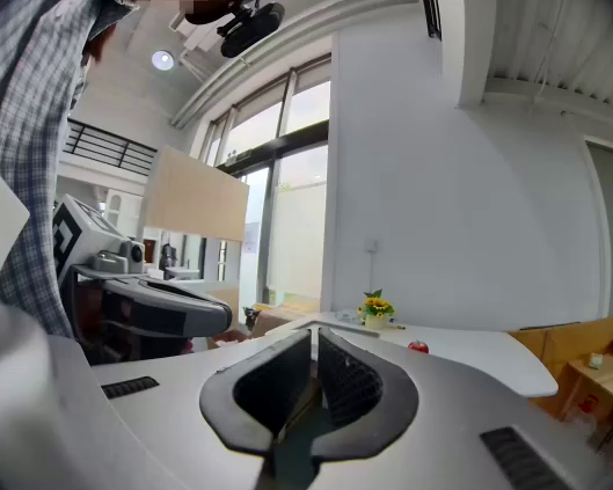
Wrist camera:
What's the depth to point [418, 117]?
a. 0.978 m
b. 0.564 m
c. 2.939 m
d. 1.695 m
a.

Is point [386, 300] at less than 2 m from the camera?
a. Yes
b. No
a.

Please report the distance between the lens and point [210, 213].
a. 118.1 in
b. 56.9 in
b.

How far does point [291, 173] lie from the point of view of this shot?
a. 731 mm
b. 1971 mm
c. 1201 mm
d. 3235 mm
b.

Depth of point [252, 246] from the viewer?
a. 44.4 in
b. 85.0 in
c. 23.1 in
b.

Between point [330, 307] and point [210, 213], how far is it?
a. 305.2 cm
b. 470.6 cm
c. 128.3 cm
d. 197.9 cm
c.

